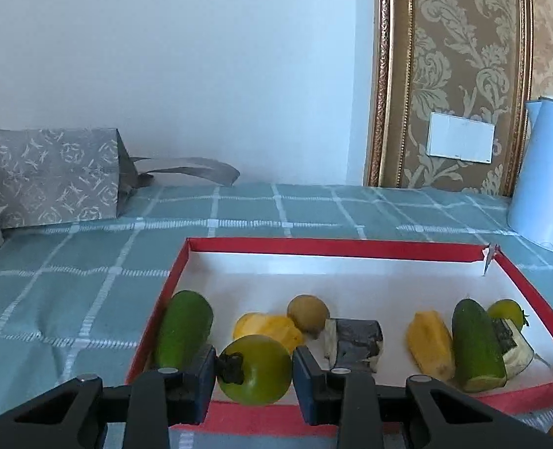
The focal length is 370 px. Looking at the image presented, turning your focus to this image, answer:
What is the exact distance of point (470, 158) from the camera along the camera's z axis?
71.2cm

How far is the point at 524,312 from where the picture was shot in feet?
0.897

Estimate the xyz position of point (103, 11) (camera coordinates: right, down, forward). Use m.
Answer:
(-0.332, -0.441, 0.590)

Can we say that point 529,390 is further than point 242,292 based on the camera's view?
No

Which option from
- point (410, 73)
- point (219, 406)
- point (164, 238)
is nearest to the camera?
point (219, 406)

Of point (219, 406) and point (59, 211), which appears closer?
point (219, 406)

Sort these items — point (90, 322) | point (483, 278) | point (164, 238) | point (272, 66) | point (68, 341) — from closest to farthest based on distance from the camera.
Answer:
point (68, 341) < point (90, 322) < point (483, 278) < point (164, 238) < point (272, 66)

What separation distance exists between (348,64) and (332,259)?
52.5cm

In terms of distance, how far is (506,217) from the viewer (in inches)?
21.50

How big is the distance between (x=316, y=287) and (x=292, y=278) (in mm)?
24

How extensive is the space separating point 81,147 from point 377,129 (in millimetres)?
501

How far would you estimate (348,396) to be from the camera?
8.2cm

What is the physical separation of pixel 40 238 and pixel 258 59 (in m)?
0.514

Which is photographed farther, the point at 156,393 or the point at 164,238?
the point at 164,238

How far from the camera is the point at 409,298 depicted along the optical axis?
1.011 ft

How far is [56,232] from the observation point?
408mm

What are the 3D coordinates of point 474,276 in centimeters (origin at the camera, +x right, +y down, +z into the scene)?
(21.0, 4.9, 34.7)

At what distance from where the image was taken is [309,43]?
0.679 meters

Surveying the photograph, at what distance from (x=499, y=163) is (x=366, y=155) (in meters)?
0.343

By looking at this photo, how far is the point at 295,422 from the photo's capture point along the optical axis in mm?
170

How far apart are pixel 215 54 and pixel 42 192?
1.405 feet

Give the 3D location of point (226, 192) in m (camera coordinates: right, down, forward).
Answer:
(-0.075, -0.049, 0.551)

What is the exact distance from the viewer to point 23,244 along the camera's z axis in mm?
376
